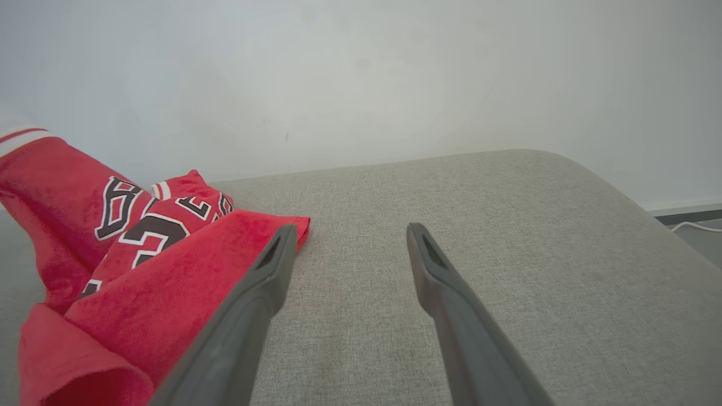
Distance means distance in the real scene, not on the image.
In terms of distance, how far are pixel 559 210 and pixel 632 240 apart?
6.1 cm

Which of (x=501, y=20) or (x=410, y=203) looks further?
(x=501, y=20)

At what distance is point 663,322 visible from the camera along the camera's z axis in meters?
0.17

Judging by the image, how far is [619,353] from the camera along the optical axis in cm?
15.9

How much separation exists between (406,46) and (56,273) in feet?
1.57

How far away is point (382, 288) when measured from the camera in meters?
0.21

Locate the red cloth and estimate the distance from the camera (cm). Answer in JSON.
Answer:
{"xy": [113, 254], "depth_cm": 18.2}

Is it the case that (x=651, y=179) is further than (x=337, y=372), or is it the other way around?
(x=651, y=179)

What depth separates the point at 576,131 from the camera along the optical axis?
516 millimetres

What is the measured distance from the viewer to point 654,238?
0.768 ft

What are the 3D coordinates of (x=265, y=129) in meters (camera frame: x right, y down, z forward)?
(-0.168, -0.126, 0.500)

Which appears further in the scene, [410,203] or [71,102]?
[71,102]

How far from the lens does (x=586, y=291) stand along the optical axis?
0.637 ft

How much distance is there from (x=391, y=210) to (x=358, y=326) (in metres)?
0.13

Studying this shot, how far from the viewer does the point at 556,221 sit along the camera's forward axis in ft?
0.84

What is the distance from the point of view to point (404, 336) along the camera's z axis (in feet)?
0.59

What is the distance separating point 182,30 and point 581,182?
1.905ft

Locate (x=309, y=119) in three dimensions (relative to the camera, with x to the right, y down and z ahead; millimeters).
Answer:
(-87, -143, 492)
